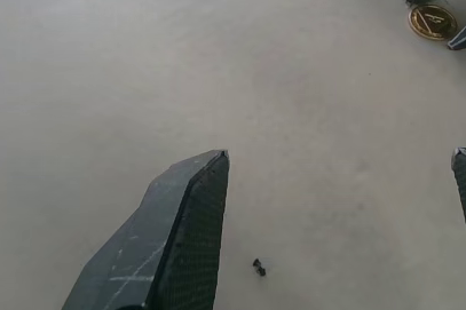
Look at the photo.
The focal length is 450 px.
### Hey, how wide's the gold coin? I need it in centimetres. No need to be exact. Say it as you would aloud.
two centimetres

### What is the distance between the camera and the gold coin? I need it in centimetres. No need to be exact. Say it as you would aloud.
twenty-one centimetres

